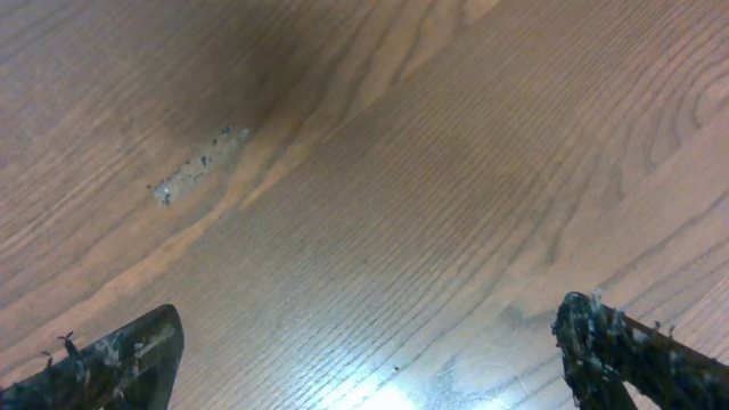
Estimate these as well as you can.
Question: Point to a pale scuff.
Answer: 199,162

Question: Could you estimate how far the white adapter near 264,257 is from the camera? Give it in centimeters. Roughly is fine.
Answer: White adapter not visible

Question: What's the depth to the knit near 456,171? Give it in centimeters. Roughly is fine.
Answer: No knit in view

